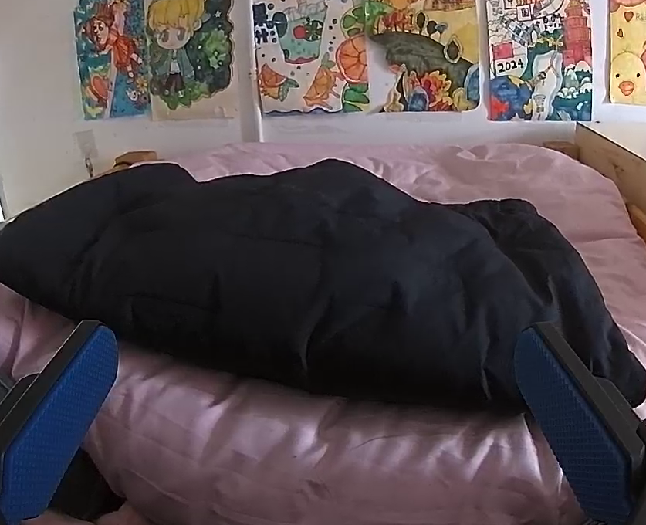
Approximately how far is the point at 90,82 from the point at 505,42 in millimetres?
1121

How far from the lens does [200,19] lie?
104.6cm

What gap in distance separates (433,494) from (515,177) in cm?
63.1

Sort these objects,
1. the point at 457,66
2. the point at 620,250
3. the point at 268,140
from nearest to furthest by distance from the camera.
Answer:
1. the point at 620,250
2. the point at 457,66
3. the point at 268,140

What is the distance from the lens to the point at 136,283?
0.314 meters

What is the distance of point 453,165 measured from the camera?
930 millimetres

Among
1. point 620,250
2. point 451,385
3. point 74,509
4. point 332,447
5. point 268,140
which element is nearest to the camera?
point 451,385

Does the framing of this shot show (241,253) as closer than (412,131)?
Yes

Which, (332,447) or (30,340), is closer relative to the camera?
(332,447)

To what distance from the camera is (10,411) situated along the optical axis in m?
0.073

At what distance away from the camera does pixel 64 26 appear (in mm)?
1118

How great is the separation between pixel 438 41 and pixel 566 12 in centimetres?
32.3

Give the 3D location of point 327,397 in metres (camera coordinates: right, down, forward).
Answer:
(0.004, 0.101, 0.347)

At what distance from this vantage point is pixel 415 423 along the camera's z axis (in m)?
0.320

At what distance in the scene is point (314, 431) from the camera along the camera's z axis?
32.6cm

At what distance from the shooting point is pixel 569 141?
0.997 meters

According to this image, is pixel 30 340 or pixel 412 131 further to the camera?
pixel 412 131

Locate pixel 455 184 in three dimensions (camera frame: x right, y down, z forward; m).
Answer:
(0.252, -0.143, 0.868)

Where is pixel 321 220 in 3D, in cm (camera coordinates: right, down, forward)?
(-0.1, -3.1, 35.7)

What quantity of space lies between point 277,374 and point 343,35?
2.998ft

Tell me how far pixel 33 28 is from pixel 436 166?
4.117 ft

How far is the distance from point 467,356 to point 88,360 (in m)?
0.234

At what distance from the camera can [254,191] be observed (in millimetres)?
401
